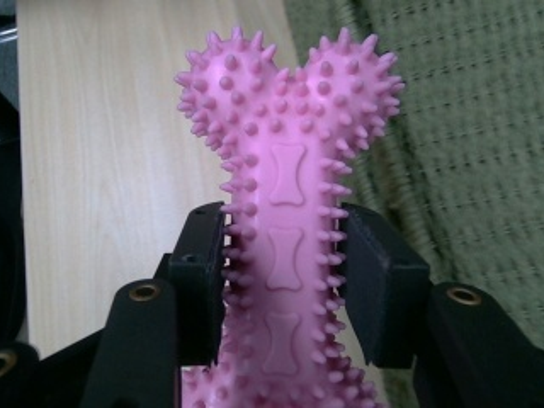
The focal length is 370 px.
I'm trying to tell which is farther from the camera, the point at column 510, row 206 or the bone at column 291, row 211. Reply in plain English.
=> I'd go with the point at column 510, row 206.
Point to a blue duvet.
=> This photo doesn't show any blue duvet.
